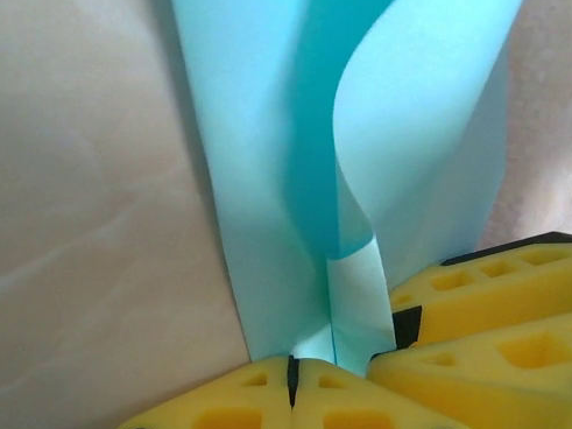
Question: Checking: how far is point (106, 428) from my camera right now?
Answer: 7.0 cm

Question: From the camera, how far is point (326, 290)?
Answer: 9.2 cm

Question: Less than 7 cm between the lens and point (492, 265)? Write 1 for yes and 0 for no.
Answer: 0

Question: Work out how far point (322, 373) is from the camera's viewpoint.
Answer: 8.2 cm

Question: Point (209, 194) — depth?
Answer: 7.1 cm

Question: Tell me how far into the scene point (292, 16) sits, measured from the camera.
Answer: 6.8 cm

